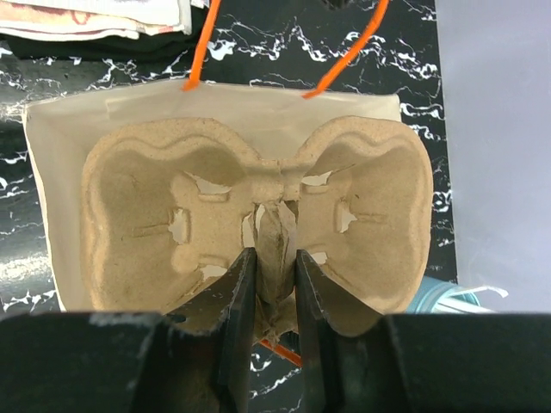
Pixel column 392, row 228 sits 0.19 m from the camera.
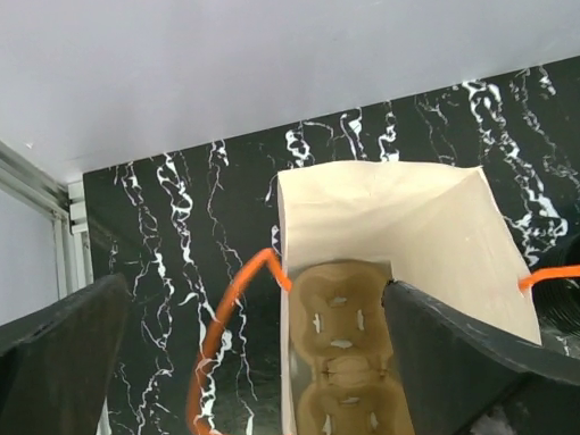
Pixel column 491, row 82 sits 0.57 m from the camera.
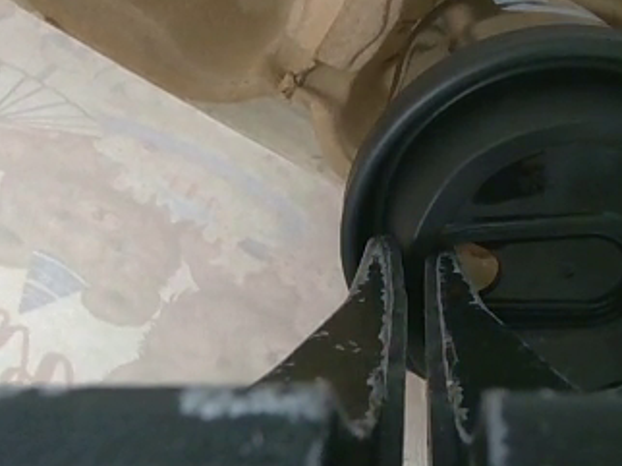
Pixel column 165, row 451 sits 0.03 m from the camera.
